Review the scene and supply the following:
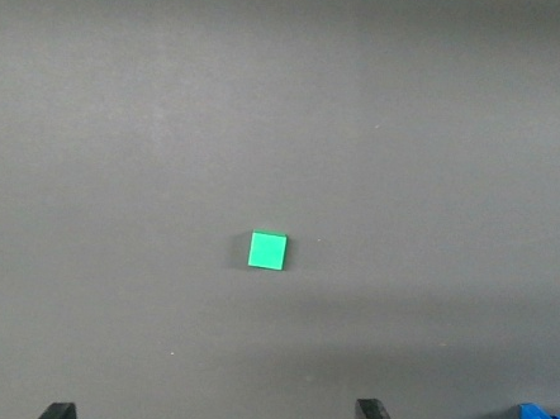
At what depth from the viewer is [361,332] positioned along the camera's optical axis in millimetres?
555

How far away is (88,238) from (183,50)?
0.757 feet

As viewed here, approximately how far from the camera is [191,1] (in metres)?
0.53

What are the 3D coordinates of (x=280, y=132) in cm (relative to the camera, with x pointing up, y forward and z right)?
(8.3, 54.0, 0.0)

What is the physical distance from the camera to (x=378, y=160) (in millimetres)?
546

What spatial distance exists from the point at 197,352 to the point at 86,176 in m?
0.23

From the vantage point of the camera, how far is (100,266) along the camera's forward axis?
21.26 inches

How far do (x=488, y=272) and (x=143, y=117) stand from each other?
0.42 m

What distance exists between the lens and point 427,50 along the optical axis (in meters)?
0.54

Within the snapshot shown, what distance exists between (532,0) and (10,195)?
0.60 m

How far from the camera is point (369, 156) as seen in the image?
545 mm

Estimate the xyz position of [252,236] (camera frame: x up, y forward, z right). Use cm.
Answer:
(-2.9, 52.9, -3.0)

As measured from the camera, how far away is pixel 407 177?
1.799 ft

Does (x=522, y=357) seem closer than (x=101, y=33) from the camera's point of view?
No

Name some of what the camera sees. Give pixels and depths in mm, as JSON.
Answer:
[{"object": "green cube", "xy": [267, 251], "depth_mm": 527}]

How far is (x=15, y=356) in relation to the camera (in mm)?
541
